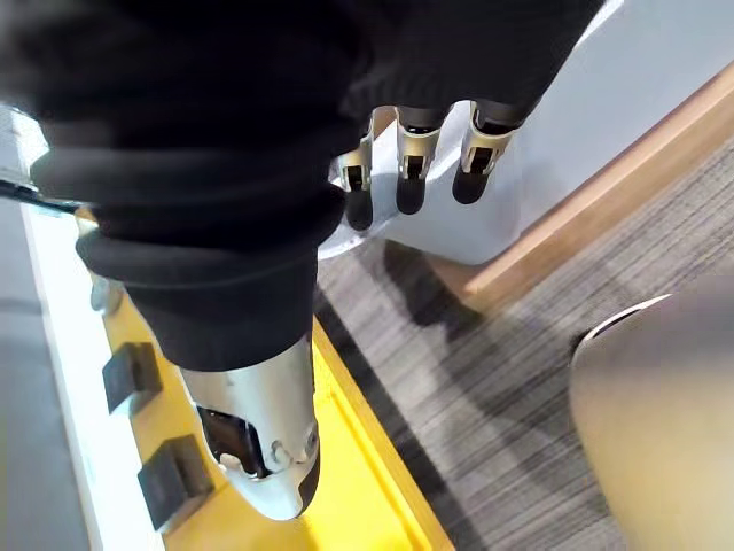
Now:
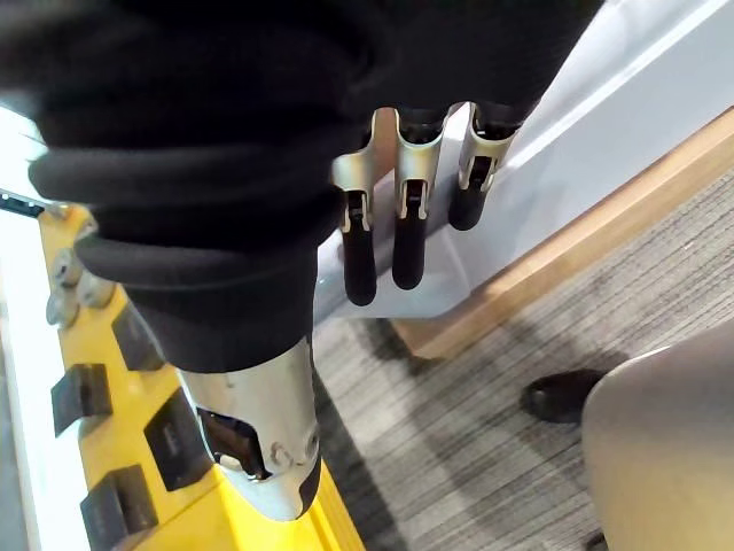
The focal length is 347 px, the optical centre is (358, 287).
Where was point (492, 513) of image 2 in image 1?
[546, 467]
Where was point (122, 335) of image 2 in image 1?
hidden
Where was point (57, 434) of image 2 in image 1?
[111, 411]
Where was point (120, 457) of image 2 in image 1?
[174, 428]
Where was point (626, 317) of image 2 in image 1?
[678, 259]
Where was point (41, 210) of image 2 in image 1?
[76, 206]
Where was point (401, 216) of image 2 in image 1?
moved
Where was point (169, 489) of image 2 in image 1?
hidden
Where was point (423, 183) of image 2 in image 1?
moved
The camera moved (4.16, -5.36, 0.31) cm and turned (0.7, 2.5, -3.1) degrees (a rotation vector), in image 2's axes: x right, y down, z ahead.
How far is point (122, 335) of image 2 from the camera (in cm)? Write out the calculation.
Same point in image 1: hidden, so can't triangulate
Estimated depth ≈ 58.9 cm
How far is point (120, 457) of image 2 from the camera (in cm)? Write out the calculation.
Same point in image 1: (174, 428)
Lens distortion: small
Corrected for the turn = (174, 428) rotated by (-0.7, -2.5, 3.1) degrees = (145, 426)
Disparity in y = 426 - 457 = -31 px
Pixels from centre = 426 - 287 = 139 px
Depth = (focal length · move down - pixels from centre · move ahead) / disparity = (347 · (-5.36) - 139 · 0.31) / (-31) = (-1859.92 - 43.09) / (-31) = -1903.01 / (-31) = 61.4 cm
